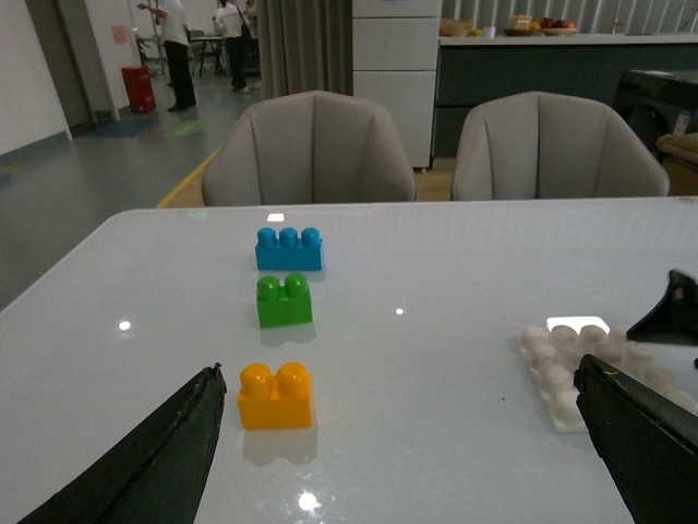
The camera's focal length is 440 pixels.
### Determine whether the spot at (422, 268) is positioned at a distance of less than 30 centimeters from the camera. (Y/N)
N

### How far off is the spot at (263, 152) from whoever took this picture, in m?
1.017 meters

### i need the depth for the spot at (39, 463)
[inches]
14.8 inches

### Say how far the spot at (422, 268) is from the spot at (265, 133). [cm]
56.1 centimeters

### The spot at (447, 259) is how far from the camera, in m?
0.678 meters

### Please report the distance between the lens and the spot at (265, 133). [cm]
100.8 centimeters

